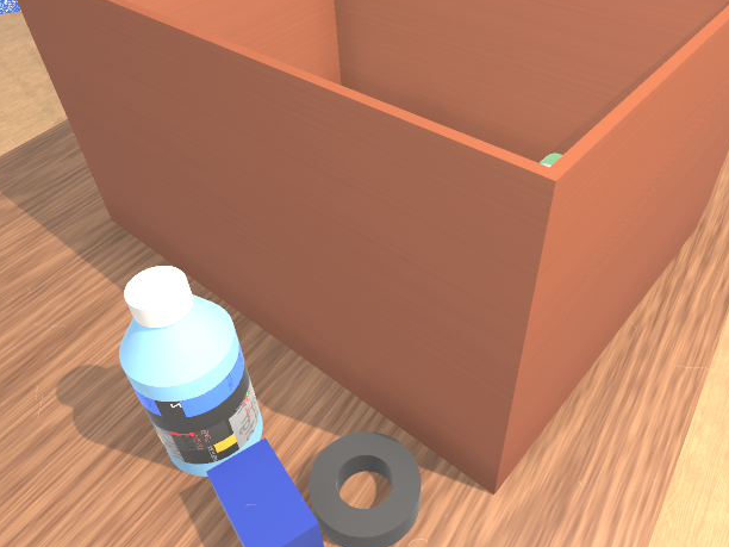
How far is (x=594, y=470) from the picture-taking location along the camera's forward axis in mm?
365

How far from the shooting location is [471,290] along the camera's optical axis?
0.873 ft

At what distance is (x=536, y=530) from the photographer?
0.341m

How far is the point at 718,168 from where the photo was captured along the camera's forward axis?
46.1cm

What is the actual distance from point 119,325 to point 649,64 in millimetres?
436

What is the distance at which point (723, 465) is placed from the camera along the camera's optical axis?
1139mm

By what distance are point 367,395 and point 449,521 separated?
9.1 centimetres

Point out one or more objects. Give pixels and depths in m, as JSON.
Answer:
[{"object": "bottle", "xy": [188, 371], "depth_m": 0.312}, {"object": "block", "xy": [266, 505], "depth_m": 0.317}]

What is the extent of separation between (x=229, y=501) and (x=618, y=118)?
254 mm

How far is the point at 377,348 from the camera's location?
35.4 centimetres

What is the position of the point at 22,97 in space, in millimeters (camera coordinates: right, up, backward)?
(-1256, 646, -2303)

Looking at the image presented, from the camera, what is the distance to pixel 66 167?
0.622 meters

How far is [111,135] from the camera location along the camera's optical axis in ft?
1.459

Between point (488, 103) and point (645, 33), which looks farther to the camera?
point (488, 103)

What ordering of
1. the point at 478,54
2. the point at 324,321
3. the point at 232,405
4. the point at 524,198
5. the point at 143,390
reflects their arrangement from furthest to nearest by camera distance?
the point at 478,54 → the point at 324,321 → the point at 232,405 → the point at 143,390 → the point at 524,198

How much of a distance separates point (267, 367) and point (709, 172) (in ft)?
1.104

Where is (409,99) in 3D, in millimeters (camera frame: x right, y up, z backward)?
(46, 179, -642)

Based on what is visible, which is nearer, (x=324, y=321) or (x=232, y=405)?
(x=232, y=405)
